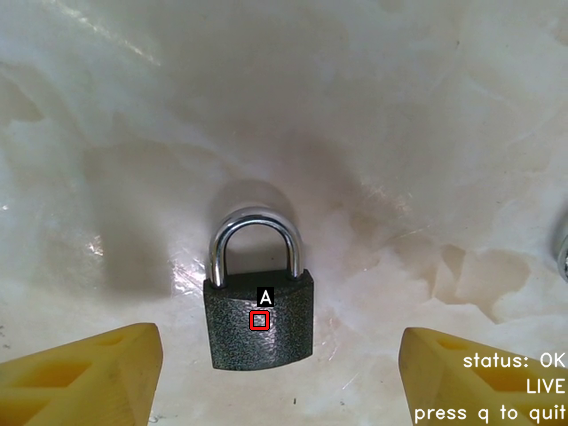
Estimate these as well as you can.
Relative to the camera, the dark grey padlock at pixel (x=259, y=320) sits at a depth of 0.100 m.
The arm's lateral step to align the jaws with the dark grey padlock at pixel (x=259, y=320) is 0.006 m to the left.
